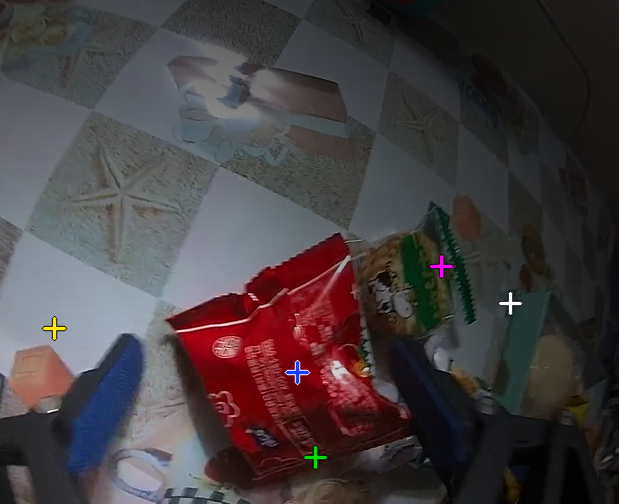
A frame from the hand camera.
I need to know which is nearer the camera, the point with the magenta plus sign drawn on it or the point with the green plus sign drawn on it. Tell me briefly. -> That's the point with the green plus sign drawn on it.
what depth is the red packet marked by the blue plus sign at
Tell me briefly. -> 0.096 m or so.
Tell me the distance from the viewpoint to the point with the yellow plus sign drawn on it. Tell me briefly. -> Roughly 0.092 m.
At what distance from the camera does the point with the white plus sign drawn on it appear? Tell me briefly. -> The depth is 0.204 m.
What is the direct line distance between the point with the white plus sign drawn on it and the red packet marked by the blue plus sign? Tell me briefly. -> Estimated: 0.186 m.
